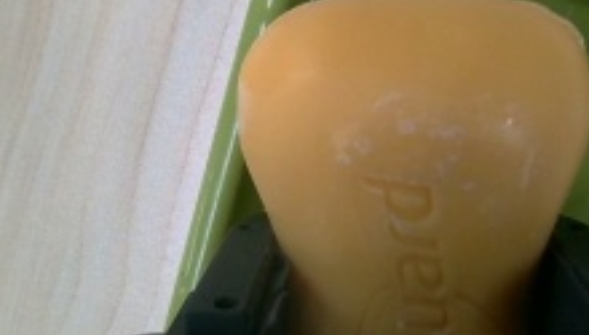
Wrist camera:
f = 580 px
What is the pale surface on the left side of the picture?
A light wood-grain surface

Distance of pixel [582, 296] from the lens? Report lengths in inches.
2.9

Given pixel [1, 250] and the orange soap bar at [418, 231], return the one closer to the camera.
orange soap bar at [418, 231]

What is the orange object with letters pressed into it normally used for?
Washing hands or body

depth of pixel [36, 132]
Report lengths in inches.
6.1

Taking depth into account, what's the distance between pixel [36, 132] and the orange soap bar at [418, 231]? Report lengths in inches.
4.6

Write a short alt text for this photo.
A close-up of an orange bar of soap in a green tray, with dark gripper fingers at the bottom.

